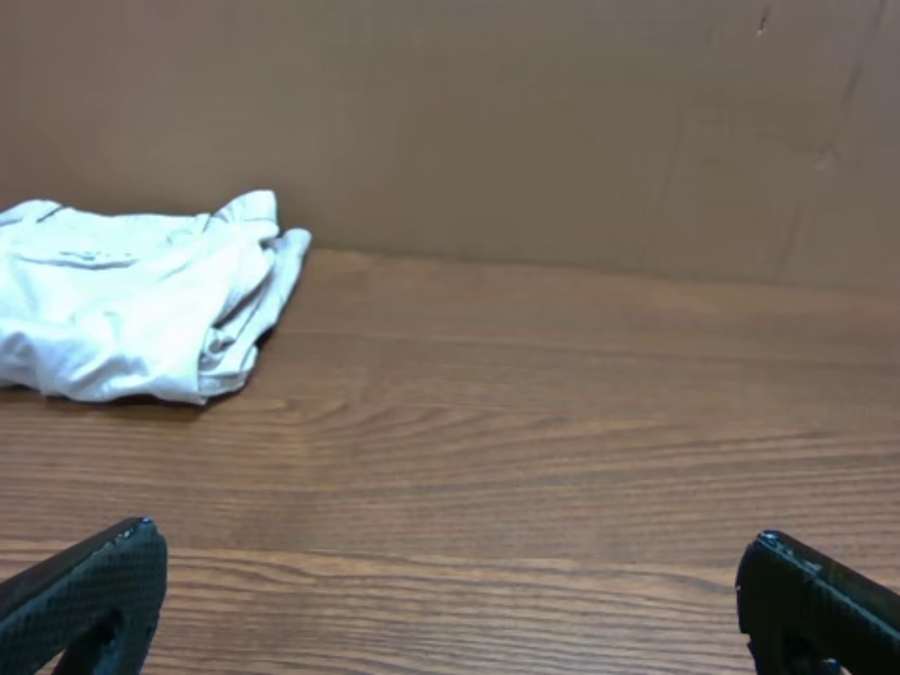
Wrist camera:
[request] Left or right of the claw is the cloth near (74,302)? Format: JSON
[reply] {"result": "left"}
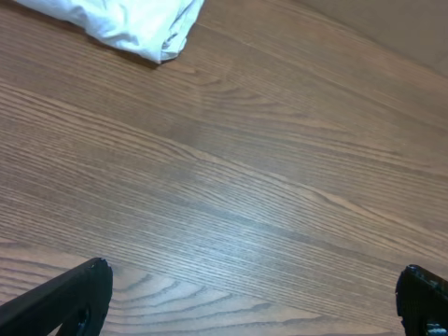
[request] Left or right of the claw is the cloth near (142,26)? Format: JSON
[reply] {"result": "left"}
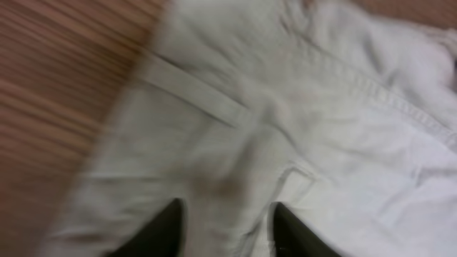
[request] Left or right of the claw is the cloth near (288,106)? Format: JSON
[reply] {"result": "right"}
